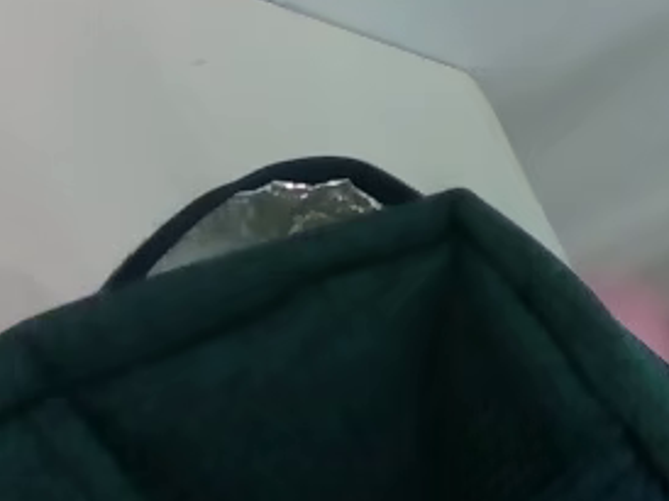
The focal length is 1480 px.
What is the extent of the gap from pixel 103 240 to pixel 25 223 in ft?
0.108

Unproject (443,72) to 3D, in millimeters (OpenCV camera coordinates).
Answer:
(62, -102, 844)

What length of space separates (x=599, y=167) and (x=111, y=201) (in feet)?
2.386

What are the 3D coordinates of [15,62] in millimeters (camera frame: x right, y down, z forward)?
(-102, -61, 488)

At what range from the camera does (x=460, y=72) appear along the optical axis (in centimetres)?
86.3

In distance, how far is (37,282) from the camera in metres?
0.439

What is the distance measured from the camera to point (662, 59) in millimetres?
961

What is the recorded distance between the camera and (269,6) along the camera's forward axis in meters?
0.682

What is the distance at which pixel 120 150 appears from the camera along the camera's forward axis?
1.685 ft

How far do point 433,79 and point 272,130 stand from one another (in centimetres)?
22.5

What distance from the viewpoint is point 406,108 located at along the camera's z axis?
76.4 centimetres

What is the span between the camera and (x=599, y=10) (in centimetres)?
83.6

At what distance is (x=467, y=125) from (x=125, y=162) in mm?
356

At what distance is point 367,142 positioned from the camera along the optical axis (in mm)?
697

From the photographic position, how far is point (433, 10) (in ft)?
2.457

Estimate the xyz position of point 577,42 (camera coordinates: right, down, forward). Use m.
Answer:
(0.144, -0.123, 0.872)
